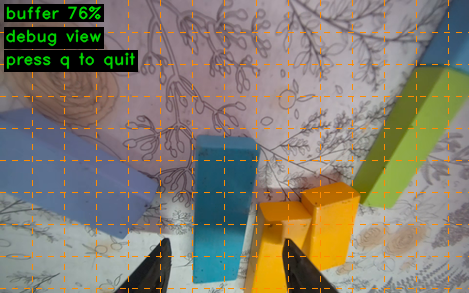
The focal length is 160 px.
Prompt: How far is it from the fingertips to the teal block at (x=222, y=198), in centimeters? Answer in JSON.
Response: {"result_cm": 3.3}

